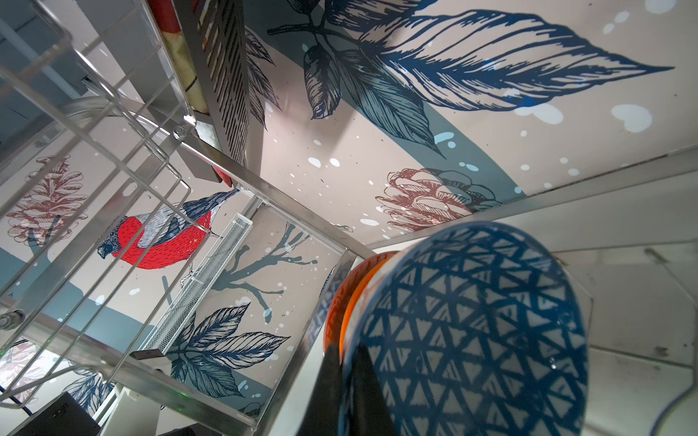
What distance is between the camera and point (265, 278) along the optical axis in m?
0.799

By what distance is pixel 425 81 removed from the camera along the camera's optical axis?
26.9cm

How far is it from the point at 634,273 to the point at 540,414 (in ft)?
0.405

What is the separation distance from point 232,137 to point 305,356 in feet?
0.868

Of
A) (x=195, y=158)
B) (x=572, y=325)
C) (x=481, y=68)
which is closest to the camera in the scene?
(x=572, y=325)

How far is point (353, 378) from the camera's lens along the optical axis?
0.251ft

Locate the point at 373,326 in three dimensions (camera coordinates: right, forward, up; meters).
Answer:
(0.011, 0.108, -0.046)

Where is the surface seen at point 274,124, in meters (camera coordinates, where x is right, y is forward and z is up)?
(-0.150, 0.499, 0.172)

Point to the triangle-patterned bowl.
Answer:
(472, 331)

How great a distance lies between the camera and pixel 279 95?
42.0 cm

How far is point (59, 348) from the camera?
16.0 cm

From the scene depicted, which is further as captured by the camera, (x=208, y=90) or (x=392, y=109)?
(x=392, y=109)

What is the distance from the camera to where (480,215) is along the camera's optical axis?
367mm

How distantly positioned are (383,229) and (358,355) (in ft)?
1.783

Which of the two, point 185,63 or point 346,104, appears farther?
point 346,104

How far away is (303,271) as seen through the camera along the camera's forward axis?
839mm

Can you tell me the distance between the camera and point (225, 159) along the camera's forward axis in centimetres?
21.6

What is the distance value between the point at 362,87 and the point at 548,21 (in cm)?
19.1
